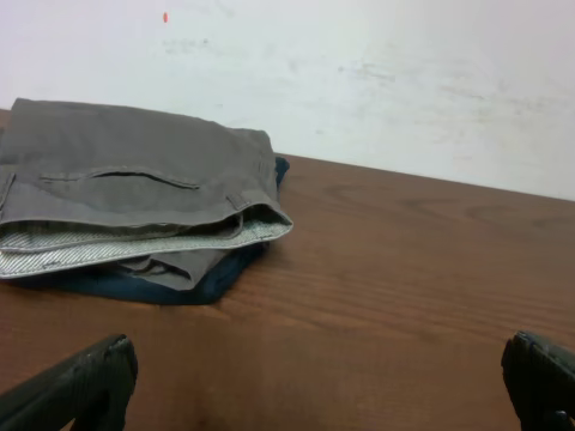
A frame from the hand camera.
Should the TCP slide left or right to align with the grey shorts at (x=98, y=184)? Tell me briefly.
The grey shorts at (x=98, y=184) lie to the gripper's left.

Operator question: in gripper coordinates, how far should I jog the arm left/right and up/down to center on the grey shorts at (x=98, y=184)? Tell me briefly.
Shift 18.0 cm left and 4.3 cm down.

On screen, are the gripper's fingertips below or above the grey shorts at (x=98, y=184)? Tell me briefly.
In the photo, the gripper's fingertips are below the grey shorts at (x=98, y=184).

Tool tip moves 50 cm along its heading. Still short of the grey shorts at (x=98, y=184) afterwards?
no

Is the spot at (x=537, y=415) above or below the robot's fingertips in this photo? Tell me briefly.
The spot at (x=537, y=415) appears below the robot's fingertips in the photo.

